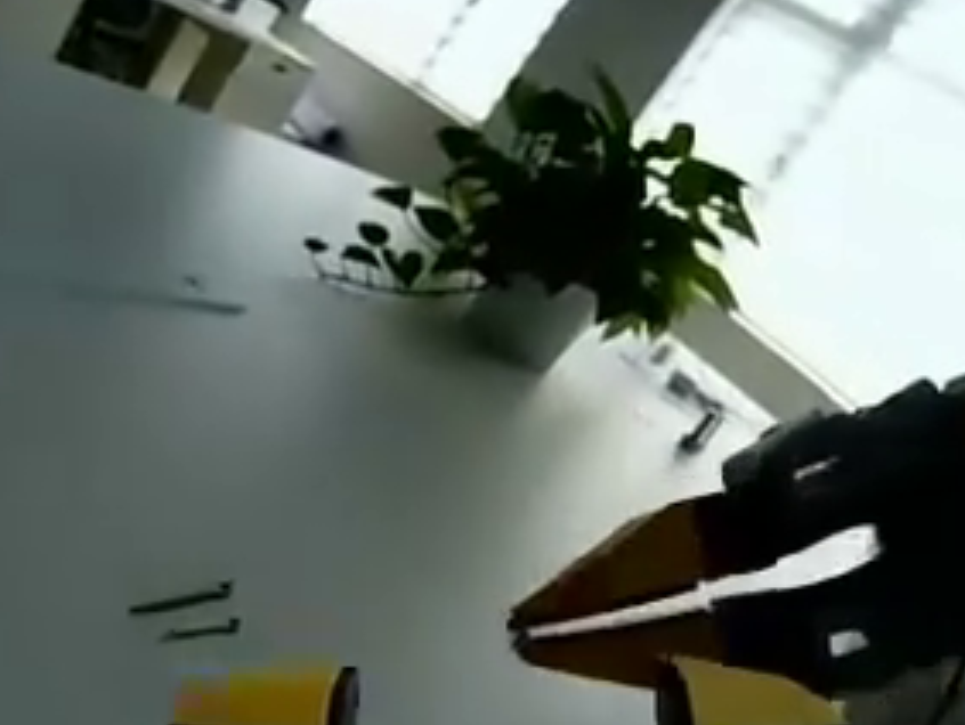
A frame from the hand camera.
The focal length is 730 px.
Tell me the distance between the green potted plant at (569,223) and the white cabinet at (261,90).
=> approximately 2.594 metres
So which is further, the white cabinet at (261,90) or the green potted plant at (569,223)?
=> the white cabinet
